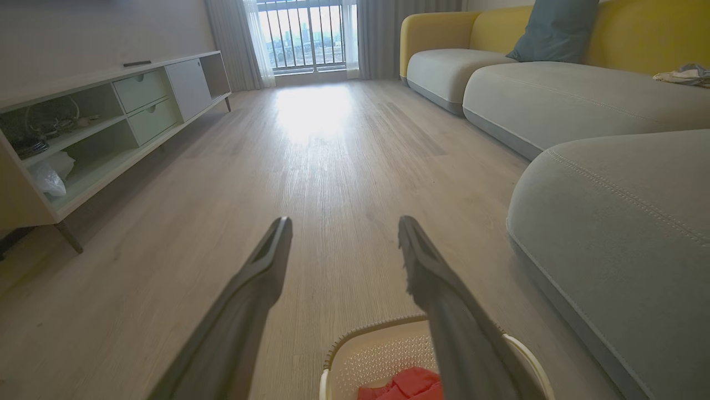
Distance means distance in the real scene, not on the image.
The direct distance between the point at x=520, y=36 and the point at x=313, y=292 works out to 2148 mm.
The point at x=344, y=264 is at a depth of 778 mm.
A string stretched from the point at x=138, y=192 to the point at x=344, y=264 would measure 1084 mm.
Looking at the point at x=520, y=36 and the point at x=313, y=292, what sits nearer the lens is the point at x=313, y=292.
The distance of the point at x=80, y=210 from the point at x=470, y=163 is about 1734 mm.
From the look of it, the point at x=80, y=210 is 1122 mm from the camera.
